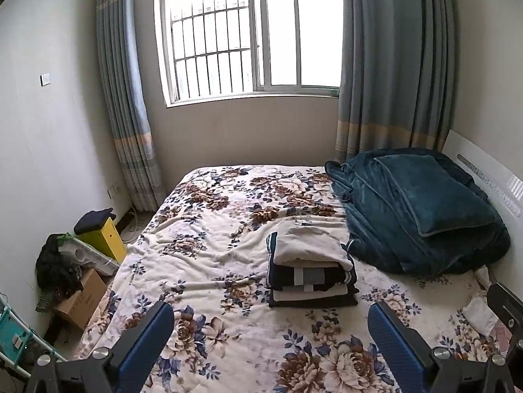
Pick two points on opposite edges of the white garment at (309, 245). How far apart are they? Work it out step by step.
Real span: about 22.6 cm
Endpoints: (276, 241), (346, 251)
Apparent span = sqrt((346 - 276)^2 + (251 - 241)^2) = 71 px
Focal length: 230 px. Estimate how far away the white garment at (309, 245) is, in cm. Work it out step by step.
Distance = focal length * real span / apparent span = 230 * 22.6 / 71 = 73.2 cm
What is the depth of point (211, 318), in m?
0.712
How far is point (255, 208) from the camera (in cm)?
120.4
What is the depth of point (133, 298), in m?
0.766
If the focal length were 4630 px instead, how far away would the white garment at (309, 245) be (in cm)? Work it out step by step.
Distance = focal length * real span / apparent span = 4630 * 22.6 / 71 = 1473.8 cm
